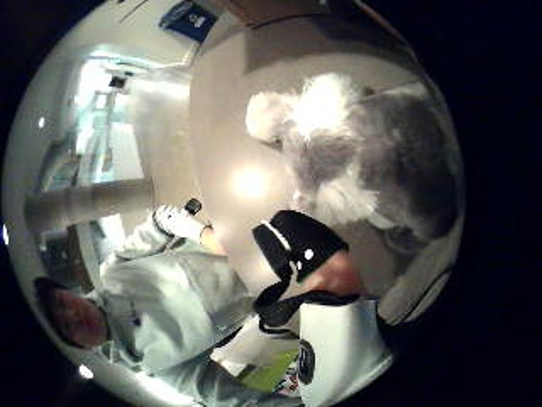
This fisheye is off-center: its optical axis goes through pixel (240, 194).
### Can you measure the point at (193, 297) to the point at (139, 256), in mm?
Approximately 235 millimetres.

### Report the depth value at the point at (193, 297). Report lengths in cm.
Its depth is about 26.9 centimetres.

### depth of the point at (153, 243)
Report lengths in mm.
Maybe 383 millimetres.

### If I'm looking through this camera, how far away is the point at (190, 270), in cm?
Close to 31.9 centimetres.

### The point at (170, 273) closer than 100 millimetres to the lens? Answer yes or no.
no

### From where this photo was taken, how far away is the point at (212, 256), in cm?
Roughly 39.9 centimetres from the viewpoint.

